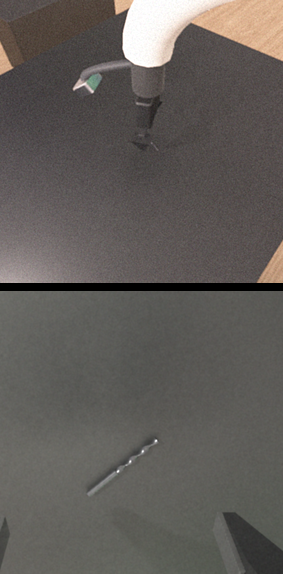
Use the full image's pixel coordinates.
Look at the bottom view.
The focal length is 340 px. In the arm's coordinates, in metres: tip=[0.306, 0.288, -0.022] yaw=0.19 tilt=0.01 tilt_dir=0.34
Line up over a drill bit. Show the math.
Drill bit: at (120, 468)
Where the gripper would land: (106, 456)
Error right in the picture ≈ 0.007 m
Error up in the picture ≈ -0.006 m
Picture right, in the arm's axes = (cos(yaw), sin(yaw)) = (cos(0.19), sin(0.19)) = (0.982, 0.189)
Picture up, in the arm's axes = (-sin(yaw), cos(yaw)) = (-0.189, 0.982)
Move = error right × picture right + error up × picture up = 0.007 × (0.982, 0.189) + (-0.006) × (-0.189, 0.982) = (0.008, -0.005) m
Goal = tip + move = (0.306, 0.288) + (0.008, -0.005) = (0.314, 0.283) m
Distance to move = √(0.008² + (-0.005)²) = 0.009 m
Lined up before moving (within 0.02 m)? 0.009 < 0.02, so yes
